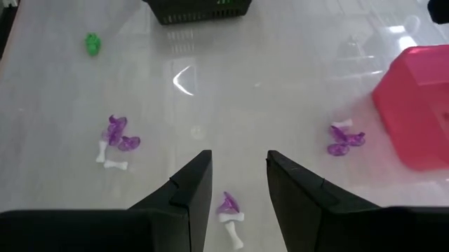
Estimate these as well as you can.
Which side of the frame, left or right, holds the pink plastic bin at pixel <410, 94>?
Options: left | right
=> right
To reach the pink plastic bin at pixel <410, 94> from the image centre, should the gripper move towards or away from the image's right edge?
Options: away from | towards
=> towards
